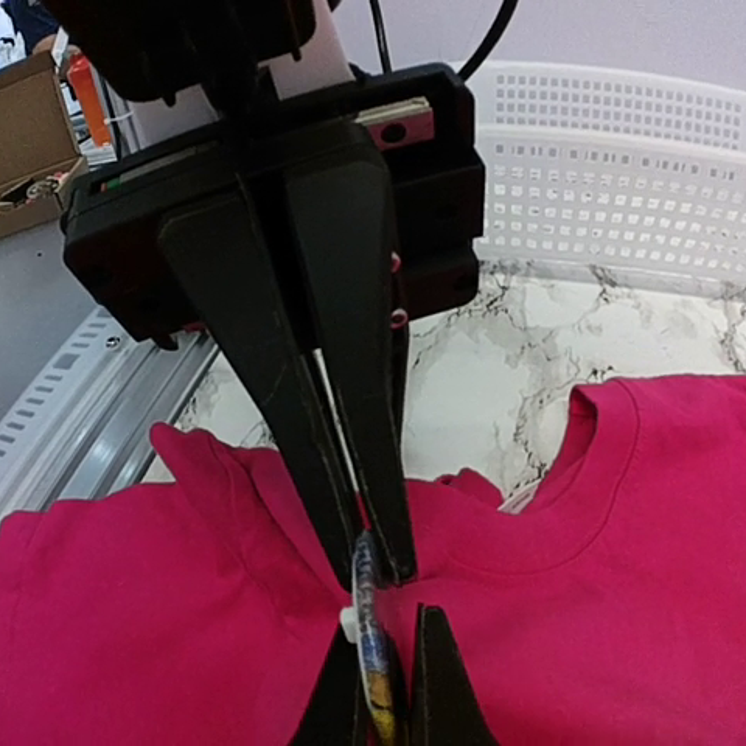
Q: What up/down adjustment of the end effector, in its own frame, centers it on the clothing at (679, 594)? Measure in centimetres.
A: 6.6 centimetres down
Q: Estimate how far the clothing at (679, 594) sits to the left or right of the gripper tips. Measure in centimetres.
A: 11.9 centimetres right
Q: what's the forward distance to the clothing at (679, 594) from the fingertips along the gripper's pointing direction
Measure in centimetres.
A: 5.4 centimetres
